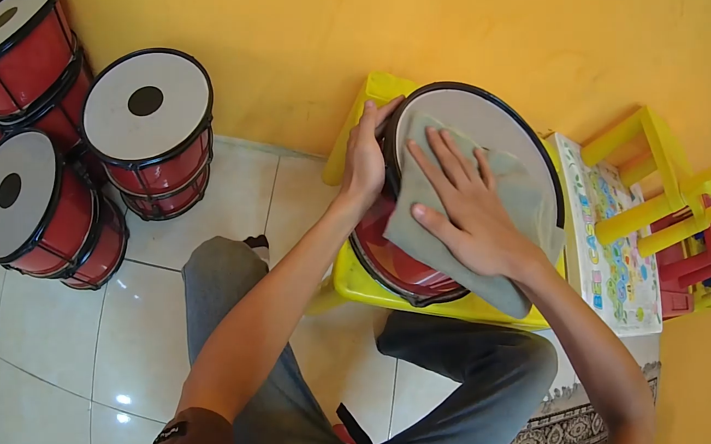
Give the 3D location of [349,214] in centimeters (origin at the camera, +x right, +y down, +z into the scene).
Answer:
(-0.5, -0.8, 33.6)

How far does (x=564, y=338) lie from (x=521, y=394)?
204 mm

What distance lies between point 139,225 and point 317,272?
2.210 feet

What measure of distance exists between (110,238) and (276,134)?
0.528 m

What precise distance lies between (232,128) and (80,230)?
19.73 inches

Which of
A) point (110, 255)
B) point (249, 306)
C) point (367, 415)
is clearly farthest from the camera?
point (367, 415)

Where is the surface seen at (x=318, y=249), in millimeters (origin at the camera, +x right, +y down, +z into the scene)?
(-36, 27, 326)

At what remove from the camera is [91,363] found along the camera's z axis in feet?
2.155

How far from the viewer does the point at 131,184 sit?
558 millimetres

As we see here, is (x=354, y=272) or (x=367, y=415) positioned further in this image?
(x=367, y=415)

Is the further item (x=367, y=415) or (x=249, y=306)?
(x=367, y=415)

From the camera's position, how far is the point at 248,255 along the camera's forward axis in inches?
14.47

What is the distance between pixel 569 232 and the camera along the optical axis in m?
0.634

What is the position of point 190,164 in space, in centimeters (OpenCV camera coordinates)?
(-35.0, -12.4, 64.8)

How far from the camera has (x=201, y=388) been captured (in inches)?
10.08

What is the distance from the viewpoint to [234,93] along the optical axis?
2.335ft

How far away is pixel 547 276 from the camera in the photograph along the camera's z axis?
0.957ft

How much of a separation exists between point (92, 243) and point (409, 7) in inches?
30.68

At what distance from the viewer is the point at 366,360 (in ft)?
2.756

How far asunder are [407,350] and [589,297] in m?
0.446

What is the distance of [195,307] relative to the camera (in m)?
0.323

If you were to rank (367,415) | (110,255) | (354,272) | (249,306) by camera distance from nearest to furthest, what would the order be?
(249,306) < (354,272) < (110,255) < (367,415)
